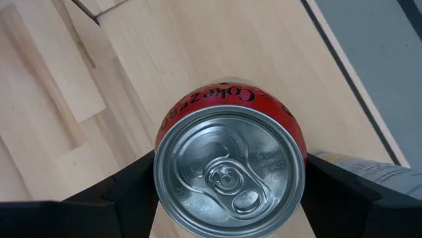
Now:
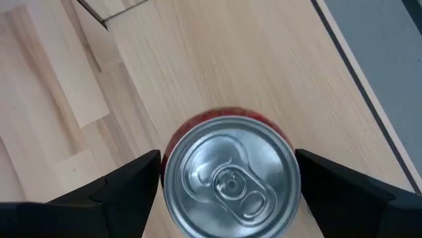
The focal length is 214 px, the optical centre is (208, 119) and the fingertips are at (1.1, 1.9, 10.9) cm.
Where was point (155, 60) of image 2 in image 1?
[147, 54]
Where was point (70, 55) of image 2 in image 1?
[64, 52]
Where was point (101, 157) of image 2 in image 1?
[100, 150]
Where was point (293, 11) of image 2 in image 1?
[282, 9]
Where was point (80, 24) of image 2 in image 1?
[71, 22]
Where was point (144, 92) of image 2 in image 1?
[139, 86]
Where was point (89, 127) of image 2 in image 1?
[87, 122]
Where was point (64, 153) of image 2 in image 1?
[63, 147]
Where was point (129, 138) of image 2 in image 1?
[127, 131]
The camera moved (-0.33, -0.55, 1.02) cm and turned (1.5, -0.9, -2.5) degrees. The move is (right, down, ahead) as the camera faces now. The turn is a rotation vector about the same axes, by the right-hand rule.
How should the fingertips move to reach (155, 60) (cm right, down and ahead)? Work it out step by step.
In image 1: (147, 54)
Lens distortion: small
Without the rotation = (147, 54) rotated by (-1.5, 0.9, 2.5) degrees = (154, 58)
Disparity in y = 58 − 60 = -2 px, too small to triangulate
Depth by eye ≈ 21.1 cm
Right of the camera = (x − centre x) × depth / focal length = (155 − 208) × 21.1 / 214 = -5.2 cm
Down from the camera = (y − centre y) × depth / focal length = (60 − 119) × 21.1 / 214 = -5.8 cm
Offset = (right, down, depth) − fingertips = (-5.2, -5.8, 21.1) − (1.1, 1.9, 10.9) = (-6.3, -7.7, 10.2) cm
If I closed now, would that point be between the fingertips? no
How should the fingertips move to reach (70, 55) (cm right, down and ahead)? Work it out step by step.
In image 1: (64, 52)
Lens distortion: small
Without the rotation = (64, 52) rotated by (-1.5, 0.9, 2.5) degrees = (73, 53)
Disparity in x = 73 − 70 = 3 px, too small to triangulate
Depth by eye ≈ 26.1 cm
Right of the camera ≈ -17.1 cm
Down from the camera ≈ -8.0 cm
Offset = (right, down, depth) − fingertips = (-17.1, -8.0, 26.1) − (1.1, 1.9, 10.9) = (-18.2, -9.9, 15.2) cm
If I closed now, would that point be between the fingertips? no
